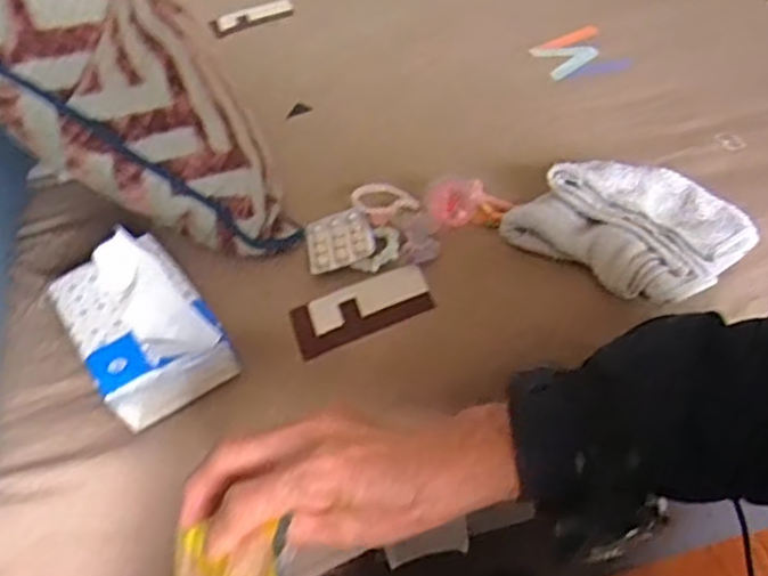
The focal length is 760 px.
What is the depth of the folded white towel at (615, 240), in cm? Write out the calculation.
Edge pixels: (545, 172), (737, 263)
True span: about 18.0 cm
Apparent span = sqrt((737 - 545)^2 + (263 - 172)^2) = 212 px
Distance = focal length * true span / apparent span = 760 * 18.0 / 212 = 64.5 cm
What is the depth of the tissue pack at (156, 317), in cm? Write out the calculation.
Edge pixels: (101, 242), (193, 401)
True span: about 14.0 cm
Apparent span = sqrt((193 - 101)^2 + (401 - 242)^2) = 184 px
Distance = focal length * true span / apparent span = 760 * 14.0 / 184 = 57.8 cm
